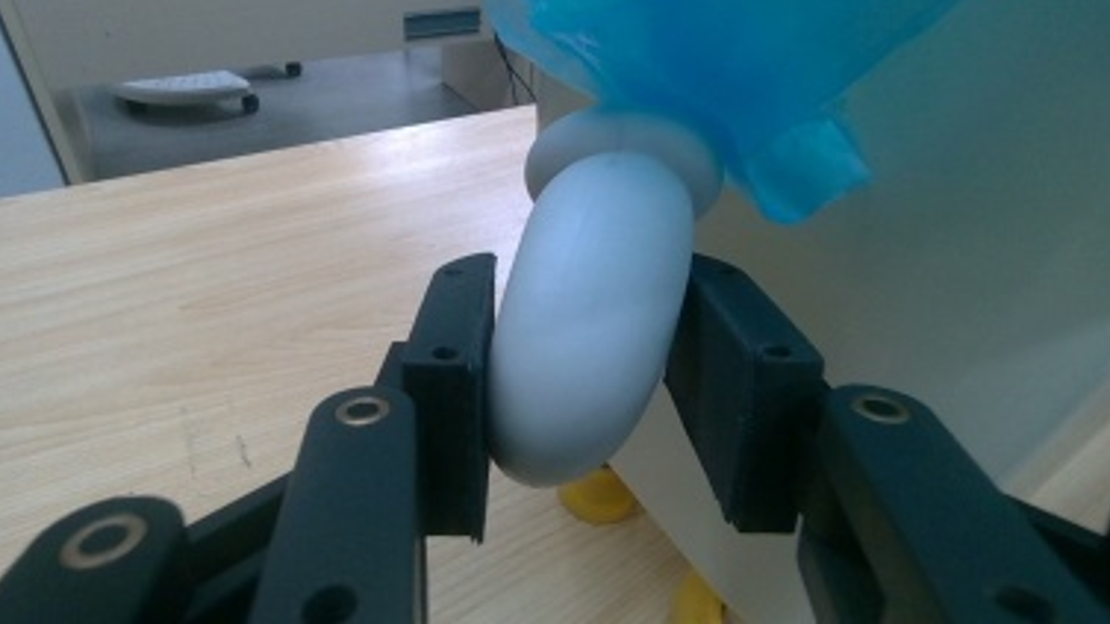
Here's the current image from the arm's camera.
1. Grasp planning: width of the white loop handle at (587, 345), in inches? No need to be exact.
~1 in
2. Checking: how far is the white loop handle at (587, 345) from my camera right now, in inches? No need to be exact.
~3 in
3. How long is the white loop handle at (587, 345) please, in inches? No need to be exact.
~2 in
